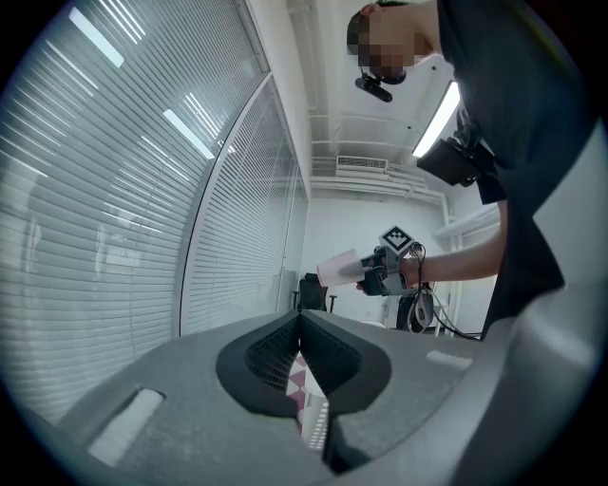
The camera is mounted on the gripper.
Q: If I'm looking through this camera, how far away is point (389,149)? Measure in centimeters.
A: 223.3 cm
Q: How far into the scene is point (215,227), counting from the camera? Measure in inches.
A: 21.7 in
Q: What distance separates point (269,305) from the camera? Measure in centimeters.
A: 122.4 cm
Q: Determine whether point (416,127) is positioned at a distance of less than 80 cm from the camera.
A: nope
